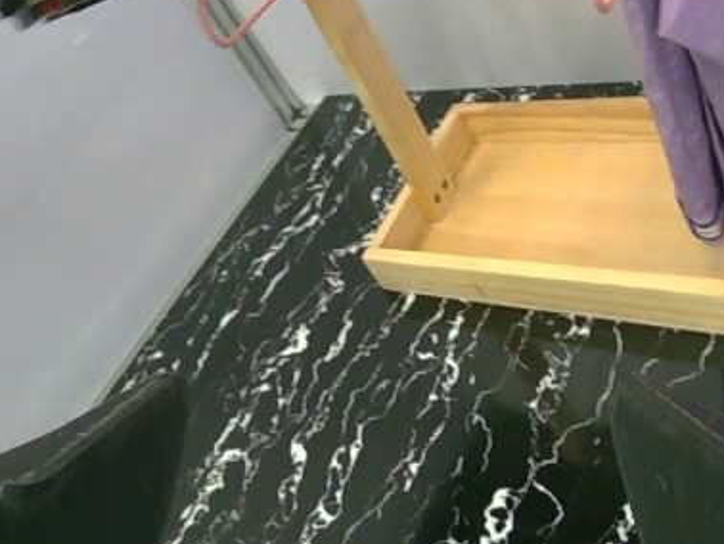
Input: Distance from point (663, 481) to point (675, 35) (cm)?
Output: 30.4 cm
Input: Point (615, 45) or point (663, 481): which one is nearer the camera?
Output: point (663, 481)
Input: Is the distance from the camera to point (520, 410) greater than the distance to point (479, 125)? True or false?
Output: false
